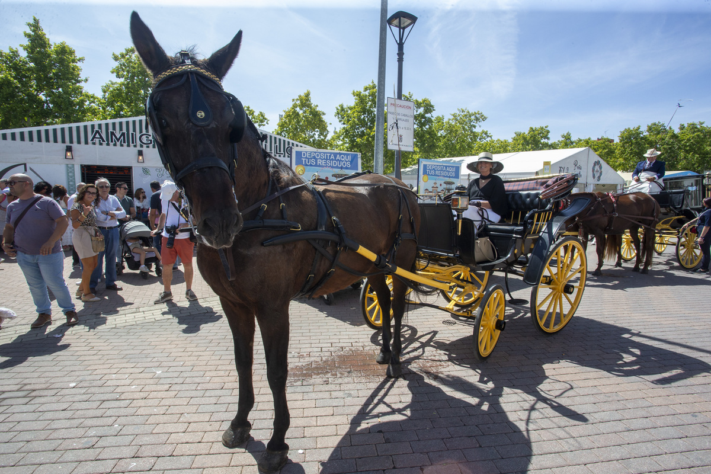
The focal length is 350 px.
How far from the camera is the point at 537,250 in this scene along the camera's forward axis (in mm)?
4348

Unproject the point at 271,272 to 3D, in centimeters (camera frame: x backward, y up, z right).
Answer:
(-215, -22, -51)

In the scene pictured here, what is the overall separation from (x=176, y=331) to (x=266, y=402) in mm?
2345

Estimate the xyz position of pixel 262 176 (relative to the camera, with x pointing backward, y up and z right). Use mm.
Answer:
(-2219, 384, -590)

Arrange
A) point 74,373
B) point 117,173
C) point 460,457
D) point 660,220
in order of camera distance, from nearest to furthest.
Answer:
point 460,457, point 74,373, point 660,220, point 117,173

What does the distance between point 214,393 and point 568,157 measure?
18685 mm

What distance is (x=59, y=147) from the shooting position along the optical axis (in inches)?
475

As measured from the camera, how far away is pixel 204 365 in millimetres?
3713

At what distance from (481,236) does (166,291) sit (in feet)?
17.1

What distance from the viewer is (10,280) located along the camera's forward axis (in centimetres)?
741

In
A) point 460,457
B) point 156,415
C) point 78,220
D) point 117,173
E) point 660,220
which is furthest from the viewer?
point 117,173

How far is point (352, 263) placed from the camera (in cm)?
282

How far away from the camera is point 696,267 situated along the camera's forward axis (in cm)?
888

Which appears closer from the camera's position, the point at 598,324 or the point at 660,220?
the point at 598,324

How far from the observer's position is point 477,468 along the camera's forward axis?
2309 mm

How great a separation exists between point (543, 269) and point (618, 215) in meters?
5.45

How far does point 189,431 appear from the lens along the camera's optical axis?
8.68 ft

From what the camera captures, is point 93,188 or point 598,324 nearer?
point 598,324

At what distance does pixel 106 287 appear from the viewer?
670 cm

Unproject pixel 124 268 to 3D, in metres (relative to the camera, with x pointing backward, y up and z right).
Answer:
(-8.85, -0.78, -5.82)

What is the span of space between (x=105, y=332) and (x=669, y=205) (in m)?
12.6

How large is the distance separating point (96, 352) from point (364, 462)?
3.46 m

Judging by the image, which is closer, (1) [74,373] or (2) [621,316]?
(1) [74,373]
